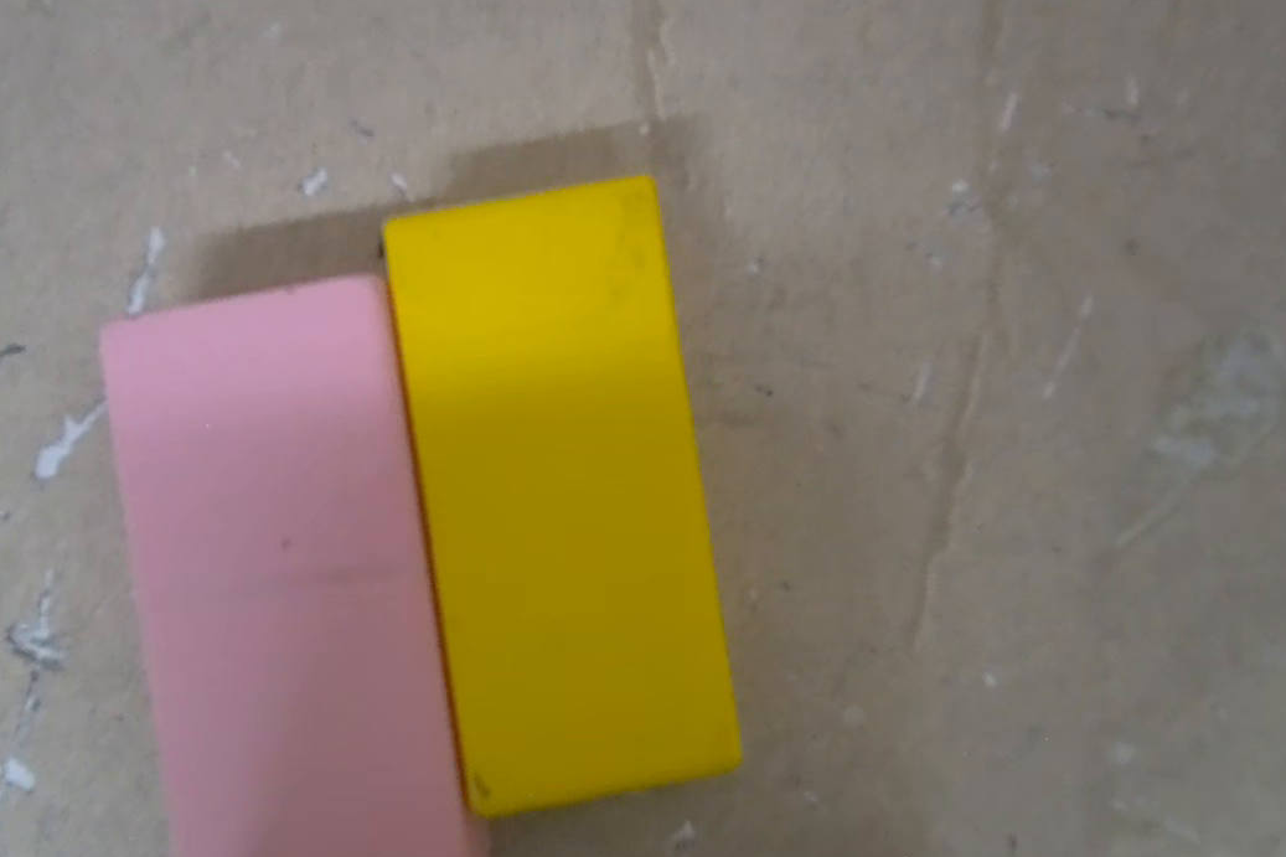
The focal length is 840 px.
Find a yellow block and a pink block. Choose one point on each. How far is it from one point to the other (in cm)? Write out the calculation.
Yellow block: at (551, 422), depth ≈ 8.6 cm
Pink block: at (320, 820), depth ≈ 8.5 cm
Difference in the image plane ≈ 4.4 cm
Depth difference = 8.6 - 8.5 = 0.1 cm
Total distance = sqrt(difference in the image plane^2 + depth difference^2) = sqrt(4.4^2 + 0.1^2) = 4.4 cm
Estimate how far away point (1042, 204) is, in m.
0.100
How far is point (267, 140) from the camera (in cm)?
10.0
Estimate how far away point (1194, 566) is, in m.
0.099
